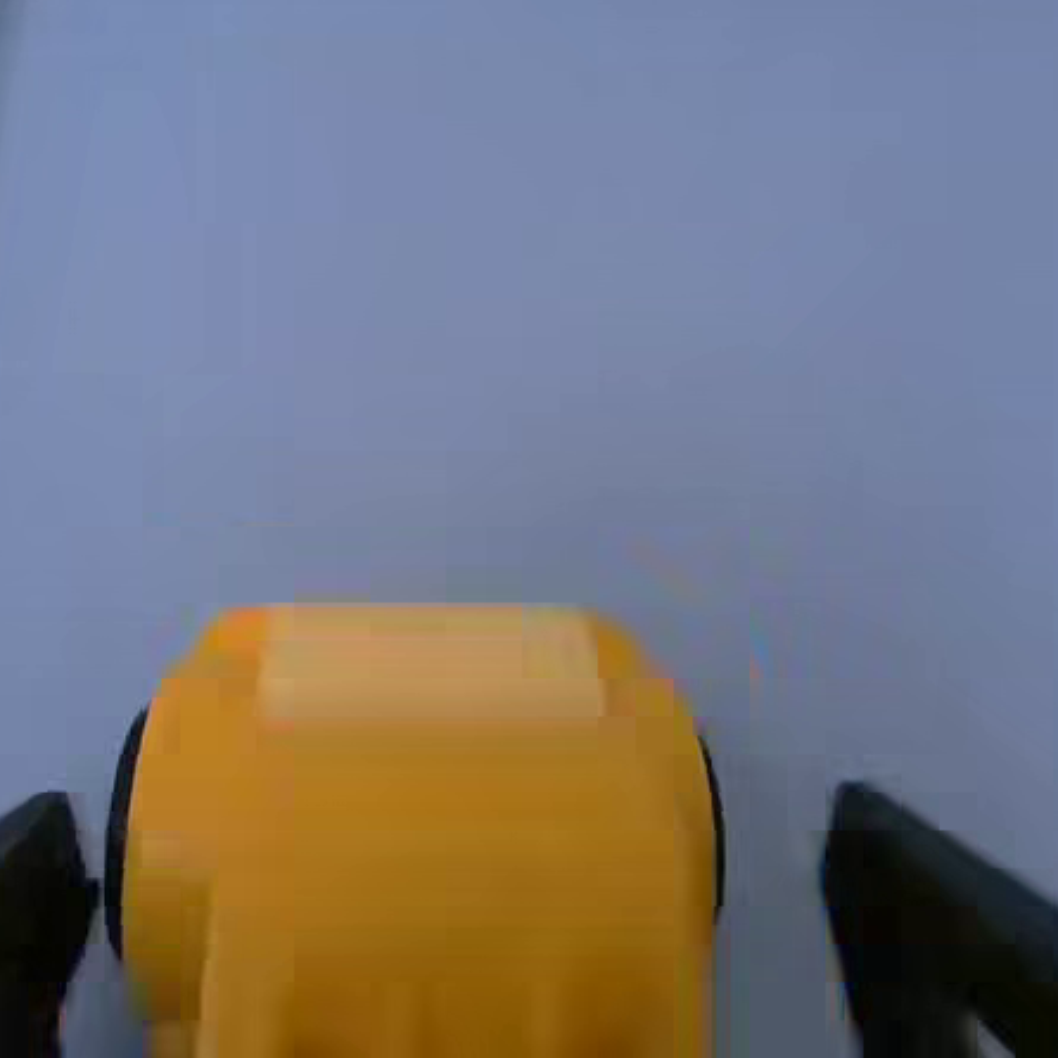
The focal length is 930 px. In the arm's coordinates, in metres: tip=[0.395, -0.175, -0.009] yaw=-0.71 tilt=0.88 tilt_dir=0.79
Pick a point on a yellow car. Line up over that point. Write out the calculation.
Yellow car: pixel (421, 869)
Where the gripper would land: (455, 840)
Gap right in the picture: about -0.005 m
Gap up in the picture: about -0.004 m
Picture right, in the arm's axes = (cos(yaw), sin(yaw)) = (cos(-0.71), sin(-0.71)) = (0.758, -0.652)
Picture up, in the arm's axes = (-sin(yaw), cos(yaw)) = (0.652, 0.758)
Move = gap right * picture right + gap up * picture up = -0.005 * (0.758, -0.652) + (-0.004) * (0.652, 0.758) = (-0.006, 0.000) m
Target = tip + move = (0.395, -0.175) + (-0.006, 0.000) = (0.389, -0.175) m
Distance to move = sqrt((-0.006)^2 + 0.000^2) = 0.006 m
Lined up before moving (within 0.02 m)? 0.006 < 0.02, so yes
